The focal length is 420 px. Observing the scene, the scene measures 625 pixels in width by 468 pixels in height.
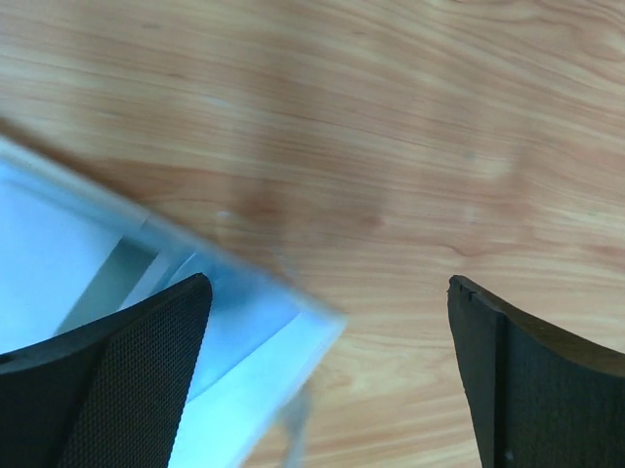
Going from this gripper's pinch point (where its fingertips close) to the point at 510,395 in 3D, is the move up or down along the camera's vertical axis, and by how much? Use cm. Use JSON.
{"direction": "down", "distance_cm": 1.8}

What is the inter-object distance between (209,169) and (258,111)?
2.7cm

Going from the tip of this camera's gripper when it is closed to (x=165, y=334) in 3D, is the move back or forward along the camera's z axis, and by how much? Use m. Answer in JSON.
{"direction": "back", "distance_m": 0.034}

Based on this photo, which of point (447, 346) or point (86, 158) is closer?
point (86, 158)

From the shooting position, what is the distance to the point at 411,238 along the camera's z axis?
0.193 m

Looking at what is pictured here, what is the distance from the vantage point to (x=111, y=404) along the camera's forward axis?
0.298 feet

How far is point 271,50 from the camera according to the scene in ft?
0.462

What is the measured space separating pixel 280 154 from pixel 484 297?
87mm

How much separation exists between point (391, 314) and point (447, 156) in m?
0.083

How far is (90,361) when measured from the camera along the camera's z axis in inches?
3.27

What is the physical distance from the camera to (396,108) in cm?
16.4

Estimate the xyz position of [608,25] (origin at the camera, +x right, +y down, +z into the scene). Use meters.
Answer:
(0.135, -0.095, 0.179)

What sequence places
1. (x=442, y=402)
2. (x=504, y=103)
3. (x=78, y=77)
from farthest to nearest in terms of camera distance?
(x=442, y=402), (x=504, y=103), (x=78, y=77)

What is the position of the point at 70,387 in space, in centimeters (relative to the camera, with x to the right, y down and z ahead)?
(-4.3, 2.7, 7.8)

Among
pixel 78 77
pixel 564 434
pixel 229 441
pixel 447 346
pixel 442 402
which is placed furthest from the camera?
pixel 442 402

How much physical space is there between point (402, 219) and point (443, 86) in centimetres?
5.9

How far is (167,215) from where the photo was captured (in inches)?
6.04

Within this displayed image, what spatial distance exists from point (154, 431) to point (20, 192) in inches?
3.31

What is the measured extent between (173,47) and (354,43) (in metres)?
0.061

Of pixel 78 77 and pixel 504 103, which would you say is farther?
pixel 504 103

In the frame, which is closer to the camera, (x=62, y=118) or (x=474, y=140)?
(x=62, y=118)

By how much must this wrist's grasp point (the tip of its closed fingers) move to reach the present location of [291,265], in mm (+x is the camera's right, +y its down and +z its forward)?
(-15, -5, 30)

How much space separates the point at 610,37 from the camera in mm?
183

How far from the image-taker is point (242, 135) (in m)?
0.150

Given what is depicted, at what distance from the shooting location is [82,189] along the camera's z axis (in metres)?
0.141

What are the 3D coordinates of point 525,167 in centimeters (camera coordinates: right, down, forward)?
(10.5, -3.3, 19.9)

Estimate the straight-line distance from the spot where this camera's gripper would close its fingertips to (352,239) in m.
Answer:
0.039
